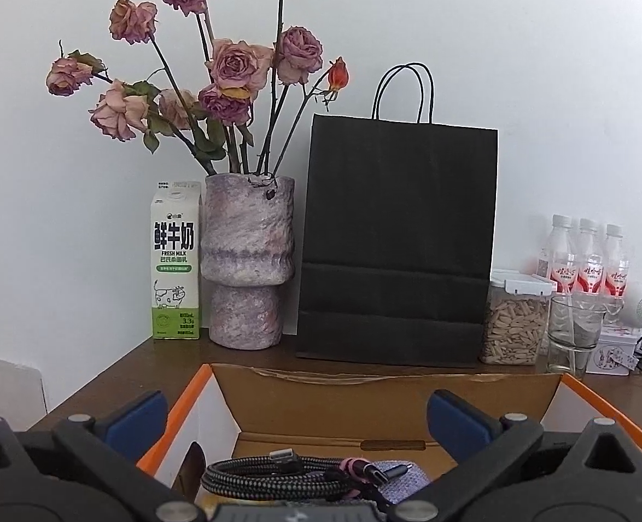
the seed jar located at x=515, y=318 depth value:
531 millimetres
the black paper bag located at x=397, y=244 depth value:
530 millimetres
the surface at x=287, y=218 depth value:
555 millimetres
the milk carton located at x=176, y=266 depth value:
565 millimetres
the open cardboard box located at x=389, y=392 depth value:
327 millimetres
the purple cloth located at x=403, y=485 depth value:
207 millimetres
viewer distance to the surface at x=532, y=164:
607 millimetres
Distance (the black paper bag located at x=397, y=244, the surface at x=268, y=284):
179 millimetres
